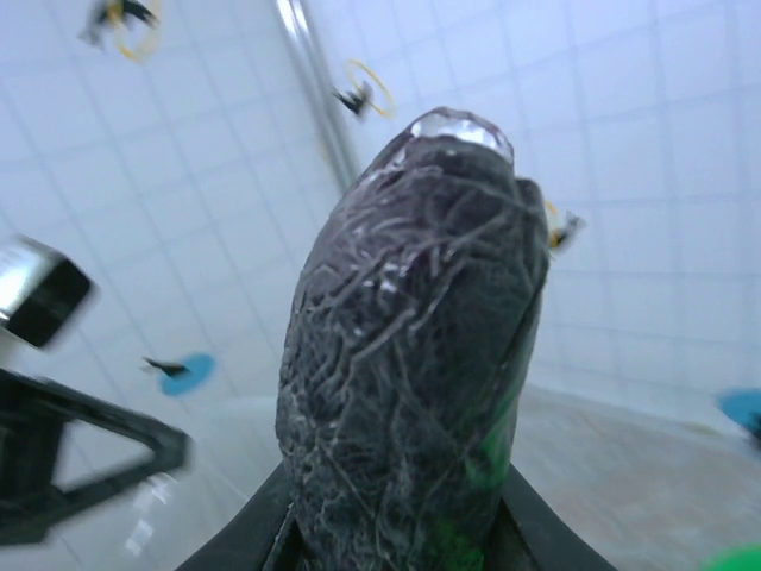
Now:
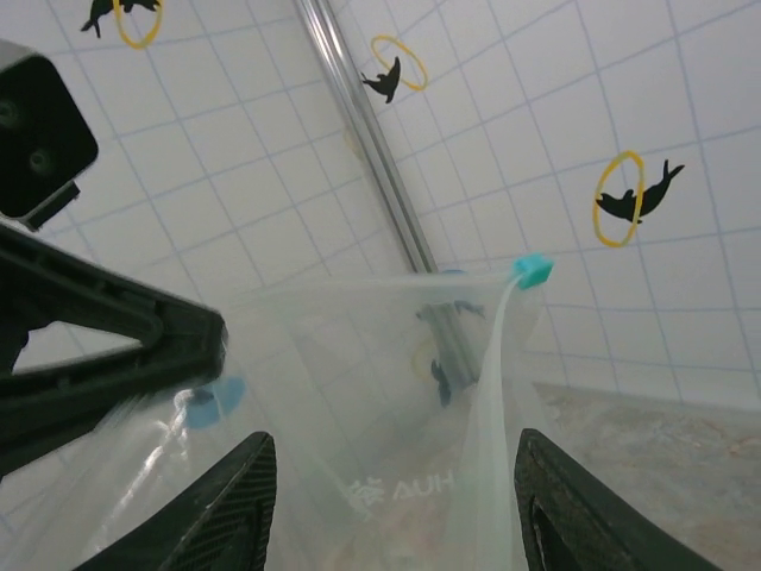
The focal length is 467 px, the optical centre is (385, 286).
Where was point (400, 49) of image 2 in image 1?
[371, 78]
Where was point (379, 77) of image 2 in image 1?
[352, 98]
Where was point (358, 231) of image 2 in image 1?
[321, 227]
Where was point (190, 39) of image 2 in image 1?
[179, 47]
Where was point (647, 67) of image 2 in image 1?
[563, 138]
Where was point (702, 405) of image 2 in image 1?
[583, 399]
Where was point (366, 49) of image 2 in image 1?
[340, 66]
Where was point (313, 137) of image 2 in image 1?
[286, 141]
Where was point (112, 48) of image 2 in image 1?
[107, 54]
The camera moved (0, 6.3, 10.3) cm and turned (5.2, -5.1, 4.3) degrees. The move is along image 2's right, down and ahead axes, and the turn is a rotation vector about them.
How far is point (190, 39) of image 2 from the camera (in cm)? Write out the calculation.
Same point in image 1: (179, 47)
Lens distortion: small
Corrected for the turn = (179, 47) rotated by (-5.2, 5.1, -4.3) degrees = (219, 119)
Parallax in y = 119 - 39 = 80 px
Pixels from centre = 119 - 286 = -167 px
Depth = (focal length * move down - pixels from centre * move ahead) / parallax = (467 * 6.3 - (-167) * 10.3) / 80 = (2942.1 - (-1720.1)) / 80 = 4662.2 / 80 = 58.3 cm
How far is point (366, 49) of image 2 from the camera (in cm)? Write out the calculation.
Same point in image 1: (340, 66)
Lens distortion: small
Corrected for the turn = (340, 66) rotated by (-5.2, 5.1, -4.3) degrees = (368, 119)
Parallax in y = 119 - 49 = 70 px
Pixels from centre = 119 - 286 = -167 px
Depth = (focal length * move down - pixels from centre * move ahead) / parallax = (467 * 6.3 - (-167) * 10.3) / 70 = (2942.1 - (-1720.1)) / 70 = 4662.2 / 70 = 66.6 cm
